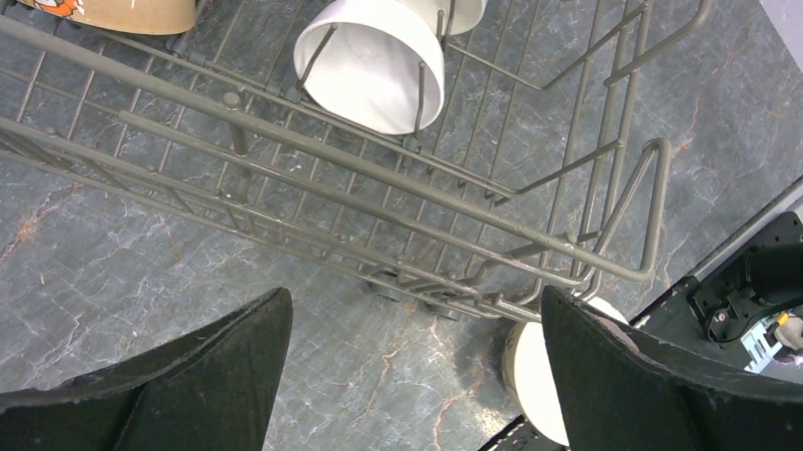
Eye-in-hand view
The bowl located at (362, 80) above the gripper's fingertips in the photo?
Yes.
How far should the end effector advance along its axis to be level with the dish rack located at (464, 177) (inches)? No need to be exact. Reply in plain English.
The dish rack is 9 inches ahead.
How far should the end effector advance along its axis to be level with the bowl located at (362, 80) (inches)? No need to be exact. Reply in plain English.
The bowl located at (362, 80) is 9 inches ahead.
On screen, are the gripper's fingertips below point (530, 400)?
No.
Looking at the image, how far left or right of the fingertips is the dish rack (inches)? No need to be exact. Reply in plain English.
2 inches right, more or less.
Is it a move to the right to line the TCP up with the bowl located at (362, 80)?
No.
